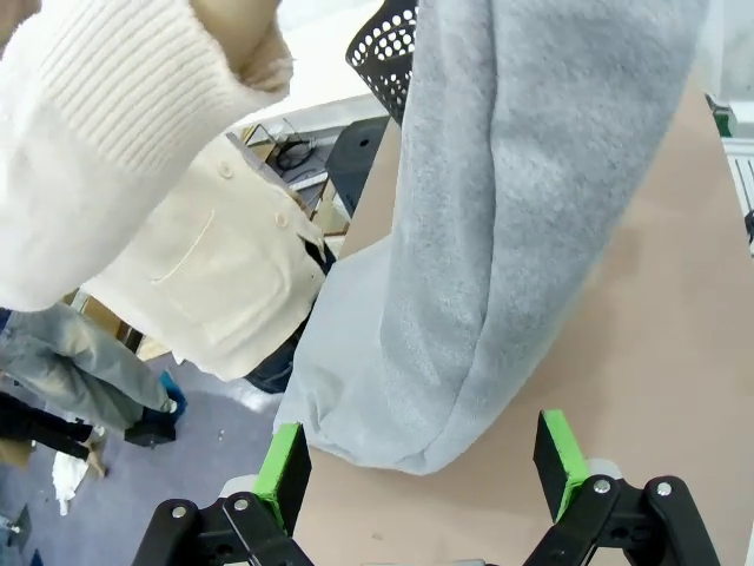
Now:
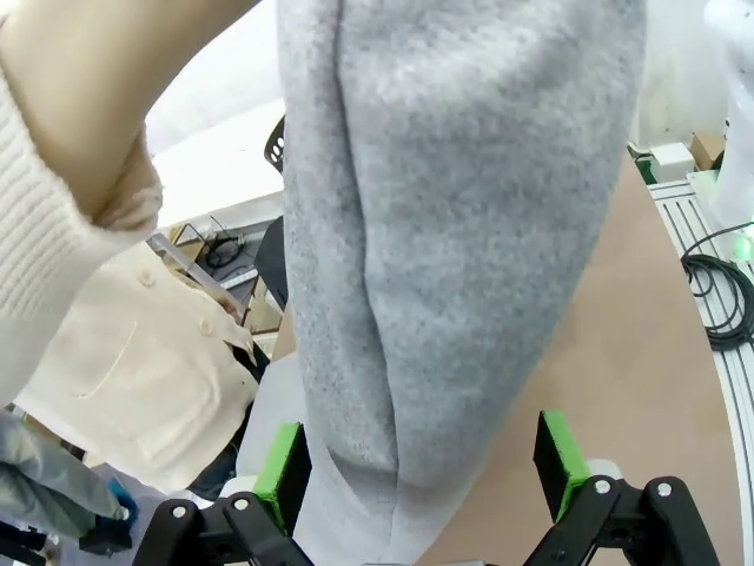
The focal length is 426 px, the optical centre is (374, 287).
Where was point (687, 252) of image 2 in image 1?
[751, 212]
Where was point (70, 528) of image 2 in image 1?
[117, 420]
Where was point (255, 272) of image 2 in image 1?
[324, 176]
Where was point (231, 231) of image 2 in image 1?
[303, 134]
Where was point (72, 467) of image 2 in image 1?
[125, 360]
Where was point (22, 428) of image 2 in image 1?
[80, 321]
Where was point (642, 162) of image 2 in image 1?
[720, 115]
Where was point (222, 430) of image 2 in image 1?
[288, 320]
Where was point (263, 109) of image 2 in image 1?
[343, 14]
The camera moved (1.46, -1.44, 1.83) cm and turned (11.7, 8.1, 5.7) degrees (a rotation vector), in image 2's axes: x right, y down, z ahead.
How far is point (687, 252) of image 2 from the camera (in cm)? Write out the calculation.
Same point in image 1: (751, 212)
Lens distortion: too large to triangulate
Estimated depth ≈ 57.8 cm
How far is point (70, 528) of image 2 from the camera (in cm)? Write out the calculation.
Same point in image 1: (117, 420)
Lens distortion: too large to triangulate
Estimated depth ≈ 137.4 cm
